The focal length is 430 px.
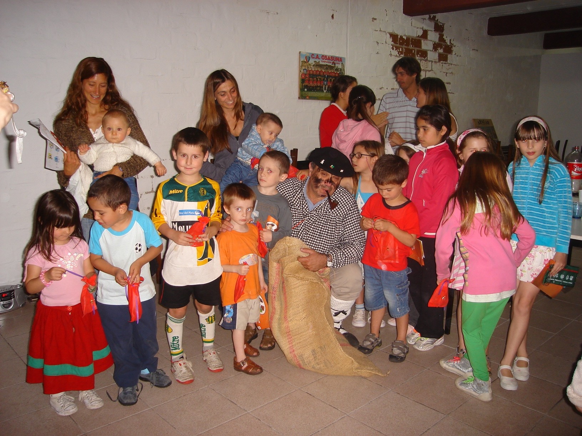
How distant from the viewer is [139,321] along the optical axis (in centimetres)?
233

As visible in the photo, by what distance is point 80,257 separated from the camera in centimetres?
222

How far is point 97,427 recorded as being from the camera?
212 centimetres

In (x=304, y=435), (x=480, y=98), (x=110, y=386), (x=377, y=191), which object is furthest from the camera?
(x=480, y=98)

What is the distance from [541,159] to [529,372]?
1.29 metres

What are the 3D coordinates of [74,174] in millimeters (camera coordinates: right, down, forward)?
(-1319, -268, 2621)

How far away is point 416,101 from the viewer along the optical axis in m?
4.38

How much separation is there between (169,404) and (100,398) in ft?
1.23

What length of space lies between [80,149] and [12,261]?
155cm

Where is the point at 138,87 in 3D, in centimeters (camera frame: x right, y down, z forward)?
(-134, -115, 377)

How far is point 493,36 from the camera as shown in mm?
7996

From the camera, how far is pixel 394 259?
8.77 ft

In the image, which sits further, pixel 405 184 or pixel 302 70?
pixel 302 70

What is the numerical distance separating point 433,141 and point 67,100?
2394mm

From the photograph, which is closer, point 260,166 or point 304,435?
point 304,435

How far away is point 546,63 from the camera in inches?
382

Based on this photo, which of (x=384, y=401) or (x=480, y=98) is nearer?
(x=384, y=401)

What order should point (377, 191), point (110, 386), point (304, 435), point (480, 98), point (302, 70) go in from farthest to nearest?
point (480, 98) > point (302, 70) > point (377, 191) > point (110, 386) > point (304, 435)

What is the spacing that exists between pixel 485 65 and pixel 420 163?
20.5 feet

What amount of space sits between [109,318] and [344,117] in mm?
2801

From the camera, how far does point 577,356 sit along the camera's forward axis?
2801mm

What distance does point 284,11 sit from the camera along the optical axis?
15.2 feet

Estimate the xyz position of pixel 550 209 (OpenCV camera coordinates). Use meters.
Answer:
(1.46, -0.05, 2.42)
